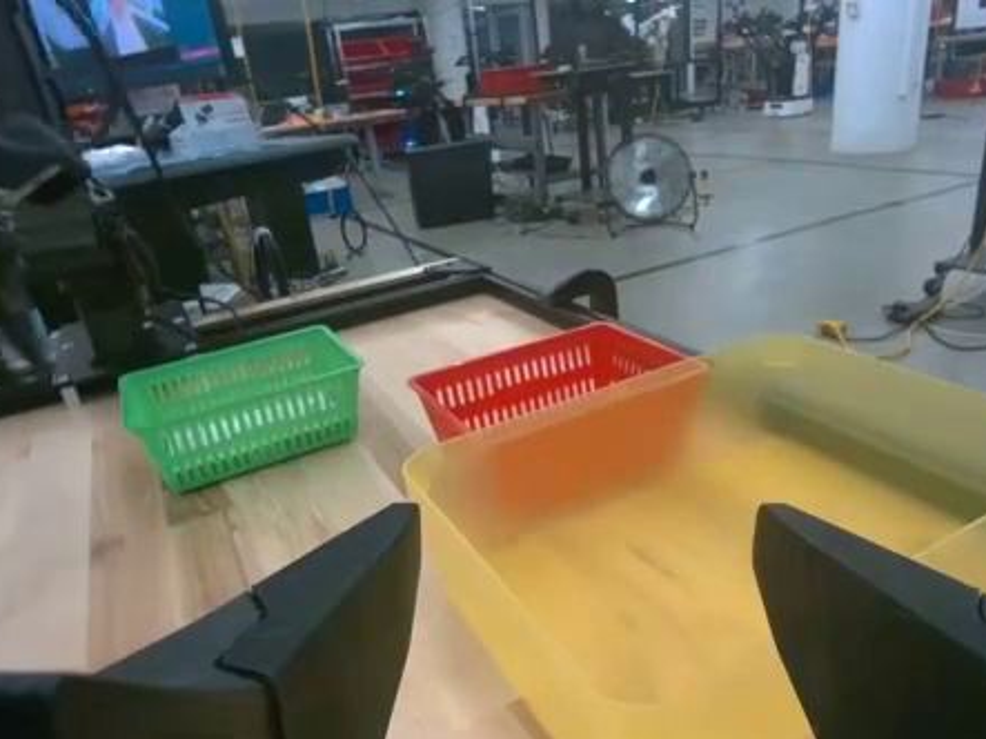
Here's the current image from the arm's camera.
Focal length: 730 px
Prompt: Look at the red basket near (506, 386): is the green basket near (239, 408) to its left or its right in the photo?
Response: left

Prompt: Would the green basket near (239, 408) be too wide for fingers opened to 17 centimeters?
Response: no

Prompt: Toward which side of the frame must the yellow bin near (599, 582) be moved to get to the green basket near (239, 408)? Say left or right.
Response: left

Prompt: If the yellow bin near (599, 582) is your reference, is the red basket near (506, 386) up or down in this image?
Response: up

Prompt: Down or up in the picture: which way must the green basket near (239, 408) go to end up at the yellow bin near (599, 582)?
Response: down

